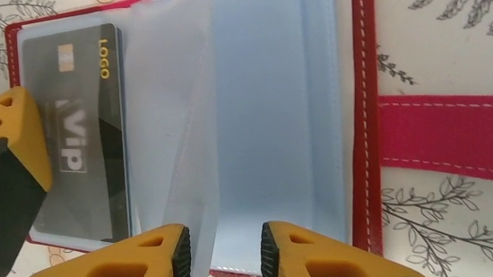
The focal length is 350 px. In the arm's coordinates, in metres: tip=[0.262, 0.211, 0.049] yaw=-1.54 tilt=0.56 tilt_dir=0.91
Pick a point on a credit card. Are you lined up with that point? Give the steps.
Credit card: pixel (71, 73)
Going straight down, the gripper lands at: (261, 205)
Offset right in the picture ~ -0.083 m
Offset up in the picture ~ 0.045 m
Picture right, in the arm's axes = (cos(yaw), sin(yaw)) = (cos(-1.54), sin(-1.54)) = (0.031, -1.000)
Picture up, in the arm's axes = (-sin(yaw), cos(yaw)) = (1.000, 0.031)
Move = offset right * picture right + offset up * picture up = -0.083 * (0.031, -1.000) + 0.045 * (1.000, 0.031) = (0.042, 0.084) m
Goal = tip + move = (0.262, 0.211) + (0.042, 0.084) = (0.304, 0.295) m
Length of the move = sqrt(0.042**2 + 0.084**2) = 0.094 m
Lined up (within 0.02 m)? 0.094 >= 0.02, so no
